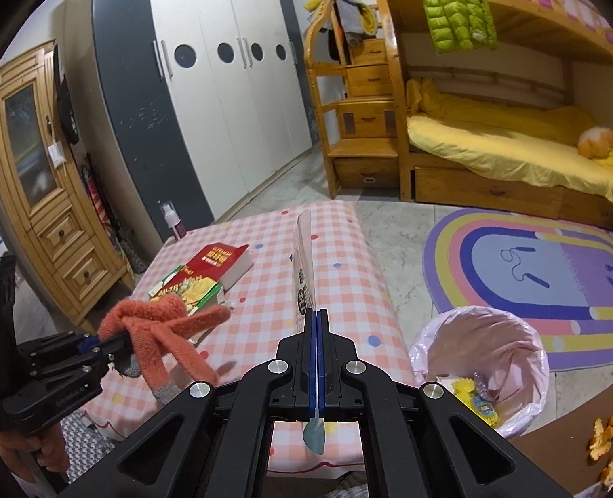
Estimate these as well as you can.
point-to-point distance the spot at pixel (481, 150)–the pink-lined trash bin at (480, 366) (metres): 1.017
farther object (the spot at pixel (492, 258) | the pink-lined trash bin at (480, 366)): spot at pixel (492, 258)
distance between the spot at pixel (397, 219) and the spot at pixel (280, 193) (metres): 0.907
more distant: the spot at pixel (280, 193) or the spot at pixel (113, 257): spot at pixel (280, 193)
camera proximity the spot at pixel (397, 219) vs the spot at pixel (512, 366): spot at pixel (512, 366)
